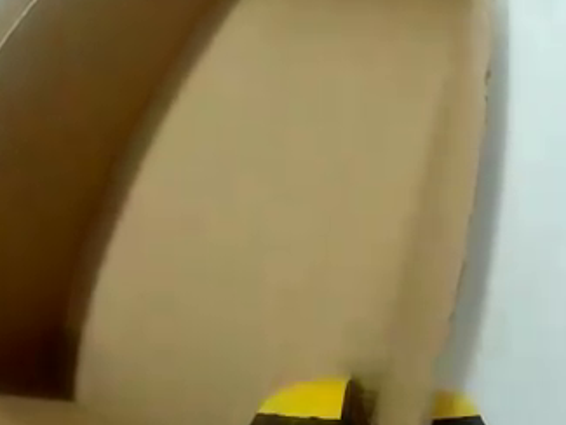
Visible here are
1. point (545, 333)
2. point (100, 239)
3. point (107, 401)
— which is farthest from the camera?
point (100, 239)

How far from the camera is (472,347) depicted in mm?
118

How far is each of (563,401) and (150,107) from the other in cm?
24.9

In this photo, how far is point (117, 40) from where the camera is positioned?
0.17 m

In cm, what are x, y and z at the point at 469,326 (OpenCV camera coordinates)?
(6.9, 4.3, 12.1)

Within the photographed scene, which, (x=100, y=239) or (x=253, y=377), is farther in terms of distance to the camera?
(x=100, y=239)

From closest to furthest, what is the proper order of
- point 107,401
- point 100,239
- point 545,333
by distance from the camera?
point 545,333 → point 107,401 → point 100,239

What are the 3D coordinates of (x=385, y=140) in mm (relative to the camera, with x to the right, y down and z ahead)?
(44, -32, 153)

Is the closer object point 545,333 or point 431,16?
point 545,333

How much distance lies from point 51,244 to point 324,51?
17.0 centimetres

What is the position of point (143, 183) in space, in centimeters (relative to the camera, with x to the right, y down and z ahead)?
(-7.2, -1.5, 17.9)

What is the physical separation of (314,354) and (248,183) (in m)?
0.08

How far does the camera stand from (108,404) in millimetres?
141

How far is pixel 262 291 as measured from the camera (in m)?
0.14

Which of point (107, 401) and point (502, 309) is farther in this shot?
point (107, 401)

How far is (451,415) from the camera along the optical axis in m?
0.08

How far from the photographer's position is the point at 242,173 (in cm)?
16.4

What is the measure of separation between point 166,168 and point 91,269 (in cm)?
6.3

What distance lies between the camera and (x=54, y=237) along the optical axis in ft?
0.53

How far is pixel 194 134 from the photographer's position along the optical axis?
18.1 cm

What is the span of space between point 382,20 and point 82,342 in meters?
0.23

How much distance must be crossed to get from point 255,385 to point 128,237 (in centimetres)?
9.0

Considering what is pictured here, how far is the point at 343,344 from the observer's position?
130 mm
